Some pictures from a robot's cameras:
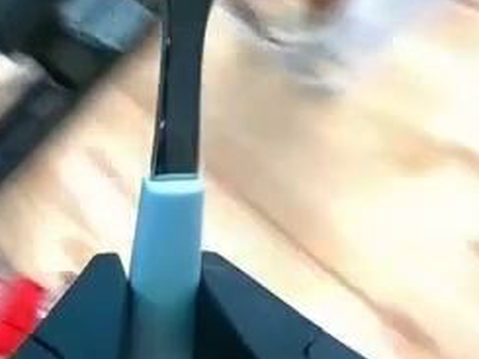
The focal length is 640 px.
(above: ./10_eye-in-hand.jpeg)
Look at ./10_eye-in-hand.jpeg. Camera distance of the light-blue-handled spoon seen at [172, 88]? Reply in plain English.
About 94mm.
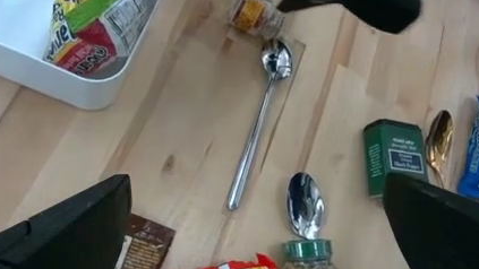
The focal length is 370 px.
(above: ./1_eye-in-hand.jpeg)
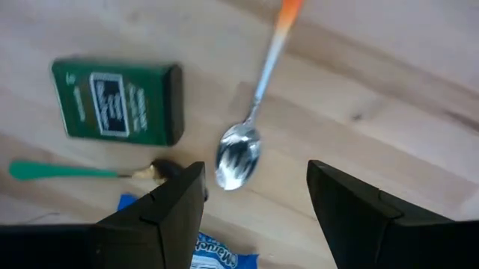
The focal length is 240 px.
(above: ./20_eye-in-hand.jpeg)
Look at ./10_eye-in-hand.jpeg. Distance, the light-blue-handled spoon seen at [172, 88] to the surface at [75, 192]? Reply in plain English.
Looks like 492mm.
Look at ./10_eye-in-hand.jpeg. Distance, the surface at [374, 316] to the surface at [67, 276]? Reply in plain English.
About 250mm, straight-line.
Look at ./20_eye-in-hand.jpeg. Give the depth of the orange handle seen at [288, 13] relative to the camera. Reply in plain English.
Depth: 161mm.
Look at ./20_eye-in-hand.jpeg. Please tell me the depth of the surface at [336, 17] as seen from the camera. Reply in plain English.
Its depth is about 161mm.
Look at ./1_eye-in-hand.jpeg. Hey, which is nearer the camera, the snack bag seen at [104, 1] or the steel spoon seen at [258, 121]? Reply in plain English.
The snack bag, it seems.
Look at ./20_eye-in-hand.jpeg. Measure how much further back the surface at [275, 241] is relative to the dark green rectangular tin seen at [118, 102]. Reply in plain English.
Just about 79mm.
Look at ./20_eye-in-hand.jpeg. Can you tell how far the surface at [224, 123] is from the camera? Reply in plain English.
198mm.
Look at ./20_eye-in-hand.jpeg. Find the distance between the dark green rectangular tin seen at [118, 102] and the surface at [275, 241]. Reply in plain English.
Roughly 195mm in a straight line.
